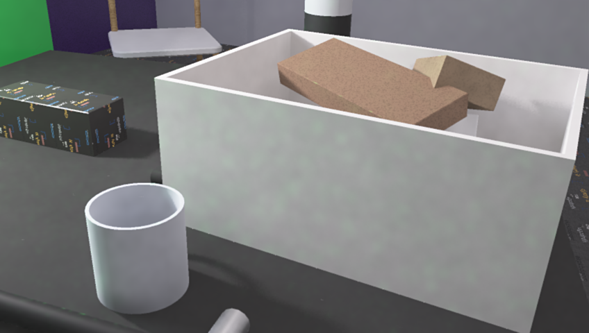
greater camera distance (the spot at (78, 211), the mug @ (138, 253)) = spot at (78, 211)
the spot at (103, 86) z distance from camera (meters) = 1.109
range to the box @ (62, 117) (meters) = 0.802
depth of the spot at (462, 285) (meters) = 0.509
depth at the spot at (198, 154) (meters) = 0.596
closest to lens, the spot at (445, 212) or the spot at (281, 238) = spot at (445, 212)
